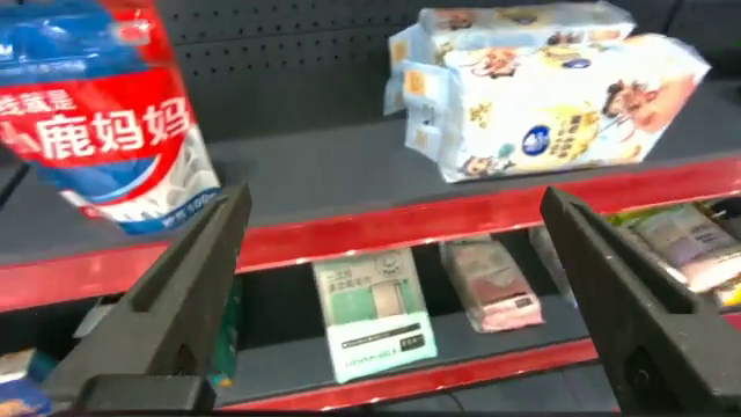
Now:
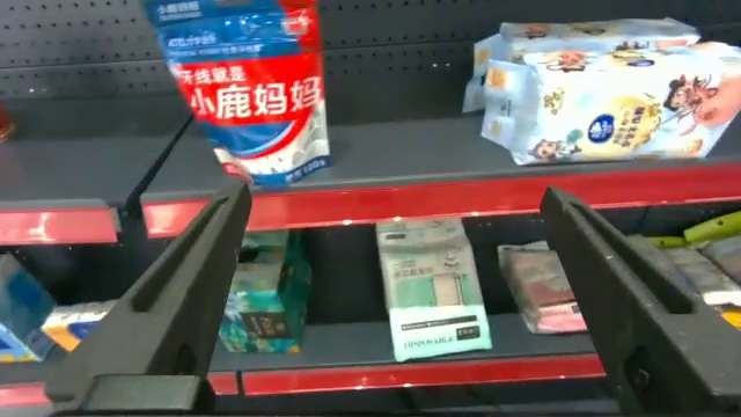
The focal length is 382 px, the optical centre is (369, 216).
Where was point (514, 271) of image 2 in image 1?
[457, 268]
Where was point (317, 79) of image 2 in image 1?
[181, 100]
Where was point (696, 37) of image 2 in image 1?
[630, 26]
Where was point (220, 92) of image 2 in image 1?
[41, 125]
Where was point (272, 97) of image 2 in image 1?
[121, 129]
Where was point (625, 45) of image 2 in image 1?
[558, 37]
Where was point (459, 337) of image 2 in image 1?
[403, 348]
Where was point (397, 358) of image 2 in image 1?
[338, 379]
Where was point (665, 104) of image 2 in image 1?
[603, 111]
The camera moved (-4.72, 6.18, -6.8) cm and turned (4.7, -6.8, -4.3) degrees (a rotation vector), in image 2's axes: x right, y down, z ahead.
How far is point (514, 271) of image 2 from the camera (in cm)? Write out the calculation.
Same point in image 1: (457, 268)
Lens distortion: small
Without the rotation = (457, 268) rotated by (-4.7, 6.8, 4.3) degrees = (502, 311)
Shift in y = 311 − 271 = 40 px
Pixels from centre = 311 − 216 = 95 px
Depth = (focal length × move down − pixels from centre × move ahead) ÷ shift = (382 × 6.18 − 95 × (-6.8)) ÷ 40 = (2360.76 − (-646)) ÷ 40 = 3006.76 ÷ 40 = 75.2 cm
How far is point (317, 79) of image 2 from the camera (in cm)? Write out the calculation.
Same point in image 1: (181, 100)
Lens distortion: small
Without the rotation = (181, 100) rotated by (-4.7, 6.8, 4.3) degrees = (245, 127)
Shift in x = 245 − 317 = -72 px
Pixels from centre = 245 − 369 = -124 px
Depth = (focal length × move right − pixels from centre × move ahead) ÷ shift = (382 × (-4.72) − (-124) × (-6.8)) ÷ (-72) = (-1803.04 − 843.2) ÷ (-72) = -2646.24 ÷ (-72) = 36.8 cm
